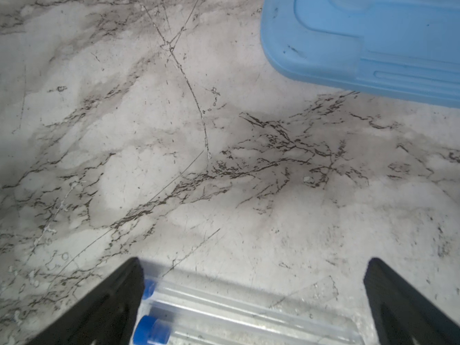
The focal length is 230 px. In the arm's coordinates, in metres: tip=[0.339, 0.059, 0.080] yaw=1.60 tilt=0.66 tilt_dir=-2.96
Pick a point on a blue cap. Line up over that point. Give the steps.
Blue cap: at (153, 331)
Going straight down, the gripper lands at: (264, 236)
Error right in the picture: about -0.072 m
Error up in the picture: about -0.054 m
Picture right, in the arm's axes = (cos(yaw), sin(yaw)) = (cos(1.60), sin(1.60)) = (-0.029, 1.000)
Picture up, in the arm's axes = (-sin(yaw), cos(yaw)) = (-1.000, -0.029)
Move = error right * picture right + error up * picture up = -0.072 * (-0.029, 1.000) + (-0.054) * (-1.000, -0.029) = (0.056, -0.070) m
Target = tip + move = (0.339, 0.059) + (0.056, -0.070) = (0.395, -0.011) m
Length of the move = sqrt(0.056^2 + (-0.070)^2) = 0.090 m
Lined up before moving (within 0.02 m)? 0.090 >= 0.02, so no
